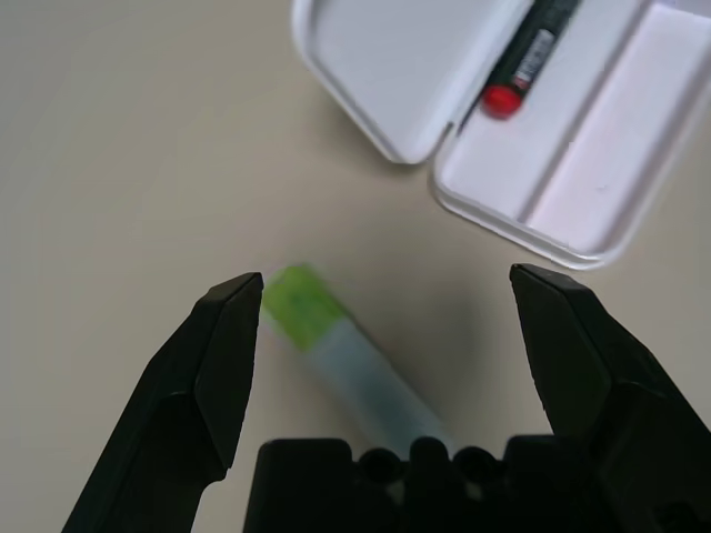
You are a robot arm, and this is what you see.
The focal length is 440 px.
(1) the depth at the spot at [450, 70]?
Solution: Seen from the camera, the spot at [450, 70] lies at a depth of 193 mm.
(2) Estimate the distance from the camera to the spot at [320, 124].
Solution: From the lens, the spot at [320, 124] is about 228 mm away.
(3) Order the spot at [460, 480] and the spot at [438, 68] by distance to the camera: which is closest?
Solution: Depth-wise, of the spot at [460, 480] and the spot at [438, 68], the nearer is the spot at [460, 480].
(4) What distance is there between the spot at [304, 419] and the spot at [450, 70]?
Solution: The spot at [304, 419] and the spot at [450, 70] are 169 mm apart.
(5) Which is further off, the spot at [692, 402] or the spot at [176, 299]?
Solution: Seen from the camera, of the spot at [692, 402] and the spot at [176, 299] the further one is the spot at [176, 299].
